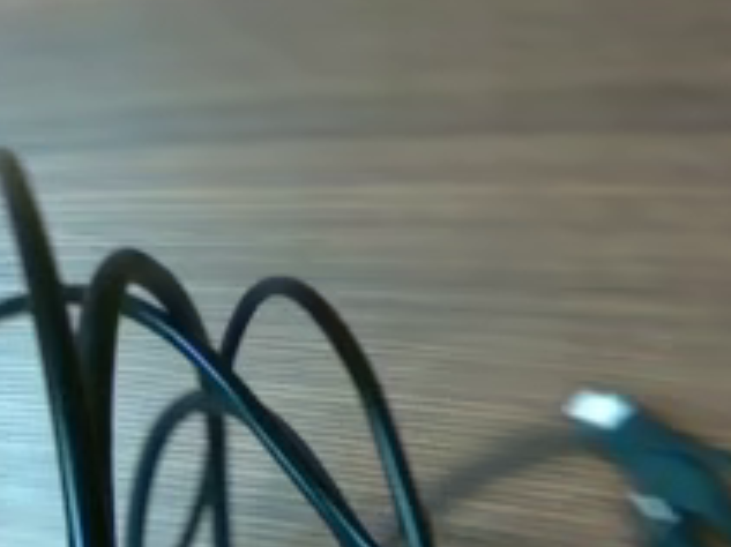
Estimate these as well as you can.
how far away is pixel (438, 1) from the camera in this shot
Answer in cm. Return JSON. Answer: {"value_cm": 31.1}
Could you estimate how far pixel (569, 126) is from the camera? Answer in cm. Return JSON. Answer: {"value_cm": 28.8}
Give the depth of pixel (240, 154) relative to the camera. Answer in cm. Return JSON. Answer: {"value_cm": 31.2}
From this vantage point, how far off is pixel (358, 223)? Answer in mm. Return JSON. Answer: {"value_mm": 295}
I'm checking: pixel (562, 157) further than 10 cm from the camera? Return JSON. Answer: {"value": true}
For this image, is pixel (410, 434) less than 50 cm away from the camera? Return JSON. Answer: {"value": true}
